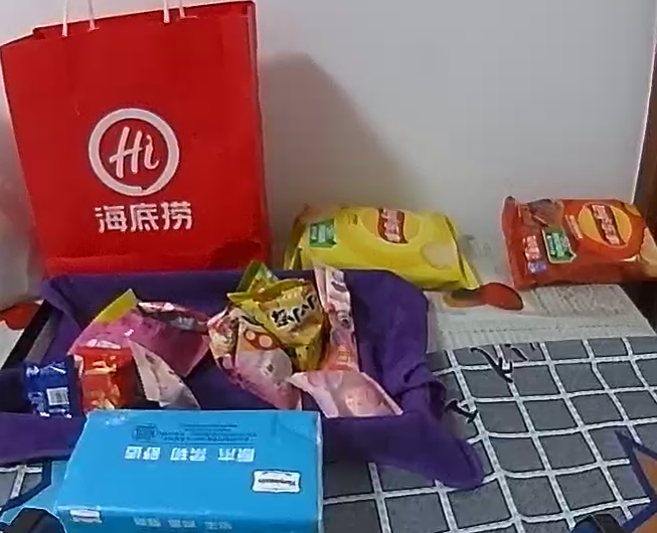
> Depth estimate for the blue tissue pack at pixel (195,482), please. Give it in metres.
~0.326 m
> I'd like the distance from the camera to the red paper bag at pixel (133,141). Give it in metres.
~0.526 m
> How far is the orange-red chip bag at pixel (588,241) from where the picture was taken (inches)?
~24.8 in
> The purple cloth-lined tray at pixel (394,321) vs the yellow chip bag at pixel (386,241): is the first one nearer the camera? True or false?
True
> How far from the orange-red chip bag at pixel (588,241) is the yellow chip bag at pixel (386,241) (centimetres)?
~22.3 cm
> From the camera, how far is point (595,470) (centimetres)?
~39.8 cm
